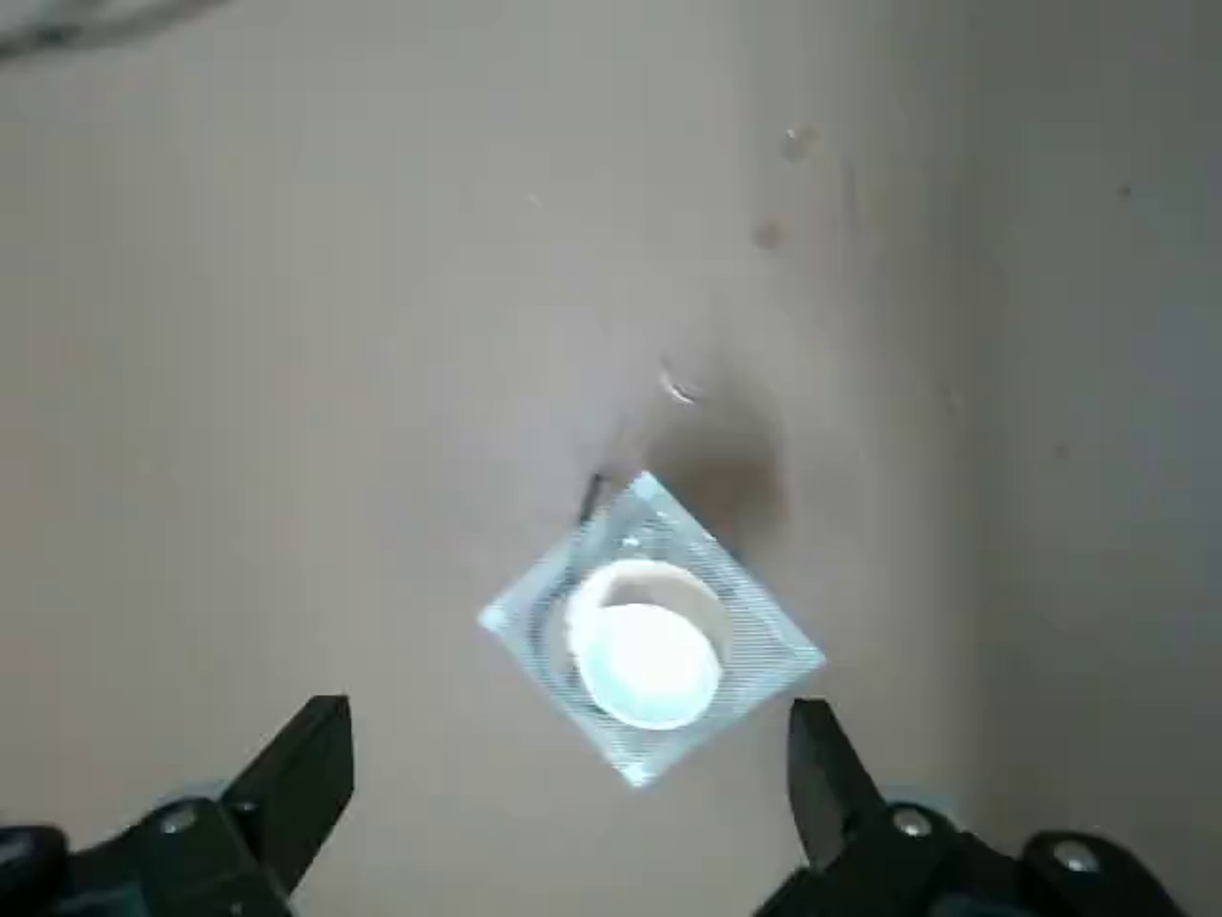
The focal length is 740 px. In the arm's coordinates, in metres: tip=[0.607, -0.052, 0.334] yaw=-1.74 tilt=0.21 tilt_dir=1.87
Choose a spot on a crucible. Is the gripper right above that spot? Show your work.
Crucible: at (648, 658)
Where the gripper would land: (706, 436)
Offset right in the image ≈ -0.013 m
Offset up in the image ≈ -0.081 m
Image right, in the arm's axes = (cos(yaw), sin(yaw)) = (cos(-1.74), sin(-1.74)) = (-0.168, -0.986)
Image up, in the arm's axes = (-sin(yaw), cos(yaw)) = (0.986, -0.168)
Move = offset right · image right + offset up · image up = -0.013 · (-0.168, -0.986) + (-0.081) · (0.986, -0.168) = (-0.078, 0.026) m
Goal = tip + move = (0.607, -0.052) + (-0.078, 0.026) = (0.529, -0.026) m
Length of the move = √((-0.078)² + 0.026²) = 0.082 m
Lined up (within 0.02 m)? 0.082 ≥ 0.02, so no
